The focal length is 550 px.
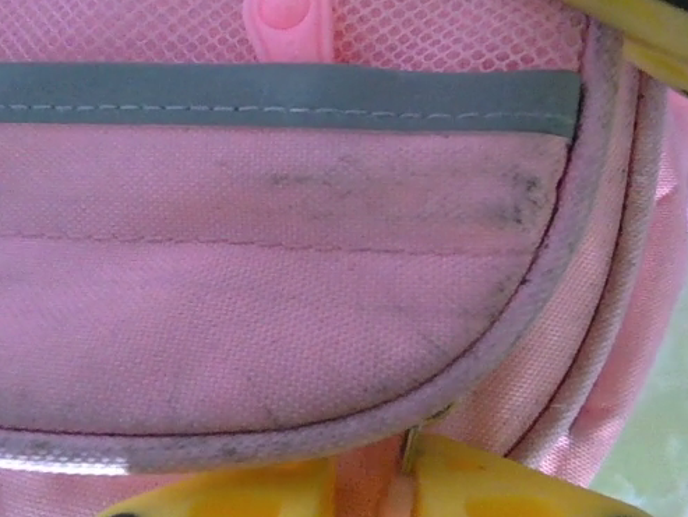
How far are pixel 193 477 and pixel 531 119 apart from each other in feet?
0.23

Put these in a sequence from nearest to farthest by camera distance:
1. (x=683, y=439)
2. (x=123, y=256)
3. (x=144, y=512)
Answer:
(x=144, y=512), (x=123, y=256), (x=683, y=439)

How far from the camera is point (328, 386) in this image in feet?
0.24

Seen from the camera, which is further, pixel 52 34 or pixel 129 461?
pixel 52 34

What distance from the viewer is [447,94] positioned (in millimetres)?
85

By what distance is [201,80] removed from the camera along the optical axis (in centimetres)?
9.0

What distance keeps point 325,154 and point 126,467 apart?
2.04 inches

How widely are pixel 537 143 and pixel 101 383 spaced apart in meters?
0.07

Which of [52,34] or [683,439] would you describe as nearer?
[52,34]

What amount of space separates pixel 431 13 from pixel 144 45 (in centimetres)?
4.8

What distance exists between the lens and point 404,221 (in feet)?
0.27

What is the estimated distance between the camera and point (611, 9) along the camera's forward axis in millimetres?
62

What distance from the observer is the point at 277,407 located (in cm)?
7.2

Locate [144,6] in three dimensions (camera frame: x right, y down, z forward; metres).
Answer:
(-0.033, -0.042, 0.092)

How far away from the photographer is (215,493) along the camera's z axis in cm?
7.1

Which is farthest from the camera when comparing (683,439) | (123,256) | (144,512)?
(683,439)

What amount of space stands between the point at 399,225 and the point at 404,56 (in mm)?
27

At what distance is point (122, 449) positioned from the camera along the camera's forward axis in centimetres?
7.0

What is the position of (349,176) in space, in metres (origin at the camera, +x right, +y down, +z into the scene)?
(0.001, -0.013, 0.085)

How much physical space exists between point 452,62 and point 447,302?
38 millimetres

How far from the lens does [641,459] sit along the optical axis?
0.22m

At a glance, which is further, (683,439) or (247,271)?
(683,439)

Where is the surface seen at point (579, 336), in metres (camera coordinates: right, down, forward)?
(0.042, 0.014, 0.096)
